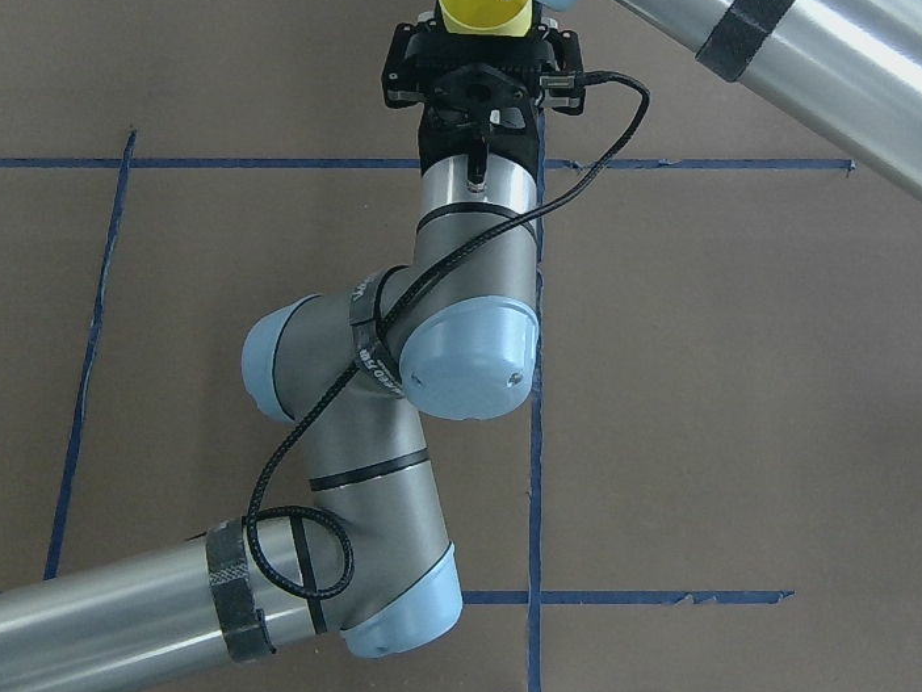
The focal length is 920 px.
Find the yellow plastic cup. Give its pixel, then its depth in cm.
(470, 1), 63.5 cm
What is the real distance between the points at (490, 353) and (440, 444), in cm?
32.6
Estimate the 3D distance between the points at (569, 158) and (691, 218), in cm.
13.3
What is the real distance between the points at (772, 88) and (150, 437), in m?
0.634
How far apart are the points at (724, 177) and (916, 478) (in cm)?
32.4
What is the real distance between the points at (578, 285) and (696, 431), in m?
0.170
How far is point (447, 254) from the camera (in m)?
0.527
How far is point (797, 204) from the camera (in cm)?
88.8
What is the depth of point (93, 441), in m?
0.796
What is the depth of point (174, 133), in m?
0.902
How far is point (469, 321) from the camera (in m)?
0.502
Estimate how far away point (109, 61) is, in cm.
93.3
